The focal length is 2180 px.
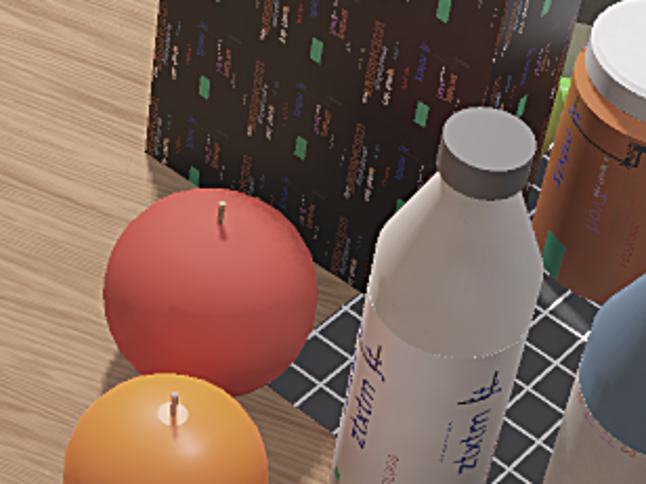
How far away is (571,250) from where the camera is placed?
0.89 metres

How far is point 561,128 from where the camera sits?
87.2 cm

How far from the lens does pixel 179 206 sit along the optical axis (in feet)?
2.65

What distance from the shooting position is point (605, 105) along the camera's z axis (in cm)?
83.9

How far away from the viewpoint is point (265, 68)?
0.85 meters

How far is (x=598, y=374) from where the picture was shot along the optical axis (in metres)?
0.69

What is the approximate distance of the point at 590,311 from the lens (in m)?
0.90

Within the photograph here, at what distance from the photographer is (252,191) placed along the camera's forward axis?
2.949ft
